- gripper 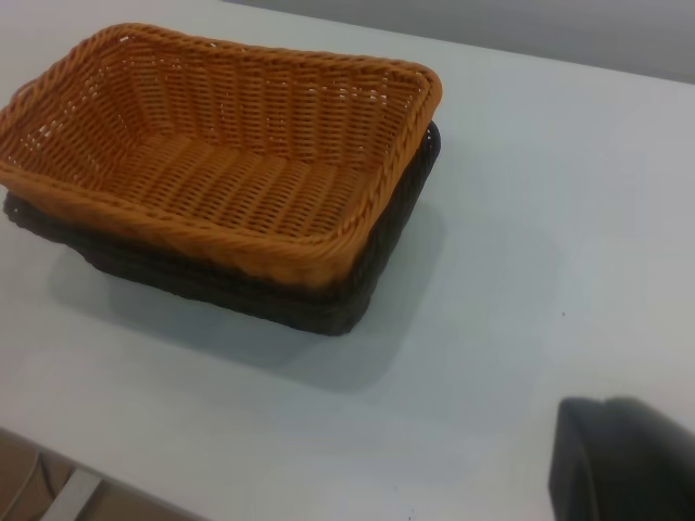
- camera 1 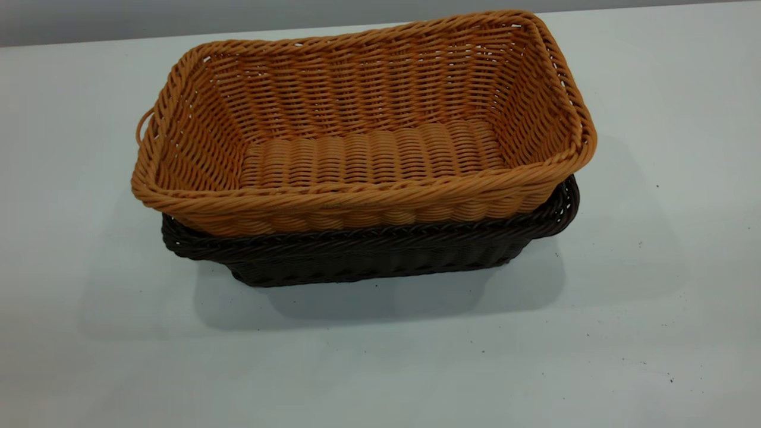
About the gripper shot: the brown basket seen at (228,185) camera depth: 0.513 m
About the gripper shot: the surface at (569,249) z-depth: 0.482 m
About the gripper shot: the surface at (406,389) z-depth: 0.419 m
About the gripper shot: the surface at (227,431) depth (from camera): 0.409 m
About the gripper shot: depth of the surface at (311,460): 0.394 m
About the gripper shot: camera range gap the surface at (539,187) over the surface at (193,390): 0.093 m
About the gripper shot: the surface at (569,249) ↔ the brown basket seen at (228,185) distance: 0.260 m
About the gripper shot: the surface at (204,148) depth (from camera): 0.542 m
